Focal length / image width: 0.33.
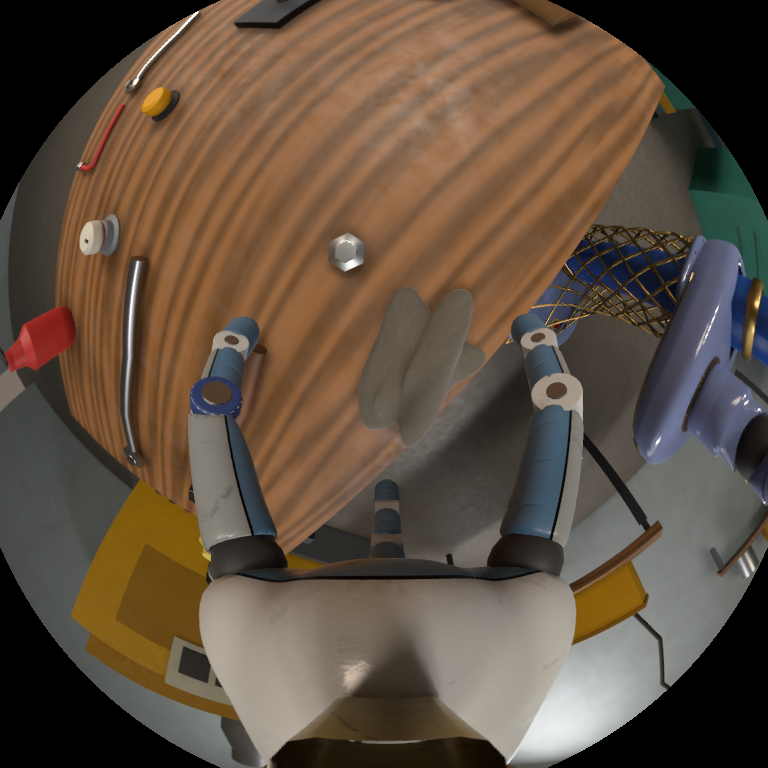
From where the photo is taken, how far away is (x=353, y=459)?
0.383m

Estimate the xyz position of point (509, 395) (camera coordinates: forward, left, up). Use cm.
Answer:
(126.6, -69.1, -6.3)

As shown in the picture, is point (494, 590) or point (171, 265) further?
point (171, 265)

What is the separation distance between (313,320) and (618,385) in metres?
2.044

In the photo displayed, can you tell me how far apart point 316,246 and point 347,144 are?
0.124m

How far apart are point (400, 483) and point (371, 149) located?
1678 mm

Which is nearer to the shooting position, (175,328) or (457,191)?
(457,191)

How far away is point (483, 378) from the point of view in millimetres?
1210

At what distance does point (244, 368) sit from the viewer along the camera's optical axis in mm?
90

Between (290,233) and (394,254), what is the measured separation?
0.379 ft

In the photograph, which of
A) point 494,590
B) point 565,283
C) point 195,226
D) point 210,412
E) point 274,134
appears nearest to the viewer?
point 494,590

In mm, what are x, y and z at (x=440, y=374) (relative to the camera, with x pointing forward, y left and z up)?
(288, -66, 11)

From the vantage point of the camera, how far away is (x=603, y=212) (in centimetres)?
73.6

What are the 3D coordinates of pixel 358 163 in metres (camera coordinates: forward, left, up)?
(0.189, 0.026, 0.228)

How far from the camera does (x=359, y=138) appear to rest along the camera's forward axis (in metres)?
0.173

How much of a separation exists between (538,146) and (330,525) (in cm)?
235.5

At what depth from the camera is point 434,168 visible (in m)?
0.192

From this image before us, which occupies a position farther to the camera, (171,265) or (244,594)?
(171,265)

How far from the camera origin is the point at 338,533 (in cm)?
186.0

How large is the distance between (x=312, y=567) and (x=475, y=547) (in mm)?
1780

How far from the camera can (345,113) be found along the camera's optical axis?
0.154 meters

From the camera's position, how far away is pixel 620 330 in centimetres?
106.4

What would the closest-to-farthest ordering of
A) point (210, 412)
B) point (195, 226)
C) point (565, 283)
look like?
point (210, 412) → point (195, 226) → point (565, 283)
